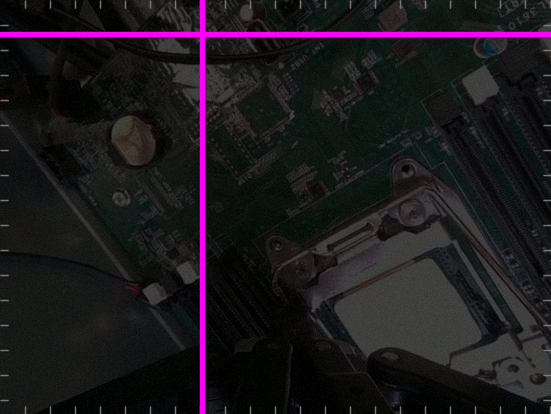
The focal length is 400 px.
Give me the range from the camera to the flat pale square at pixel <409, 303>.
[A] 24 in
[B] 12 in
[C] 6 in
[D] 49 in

[C]

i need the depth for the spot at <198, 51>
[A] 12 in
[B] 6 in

[B]

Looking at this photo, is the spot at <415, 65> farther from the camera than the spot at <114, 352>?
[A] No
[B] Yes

[A]

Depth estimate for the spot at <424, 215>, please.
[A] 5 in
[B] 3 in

[A]

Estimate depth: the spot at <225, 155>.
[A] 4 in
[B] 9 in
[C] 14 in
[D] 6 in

[D]

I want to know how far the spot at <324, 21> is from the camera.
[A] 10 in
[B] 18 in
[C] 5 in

[C]

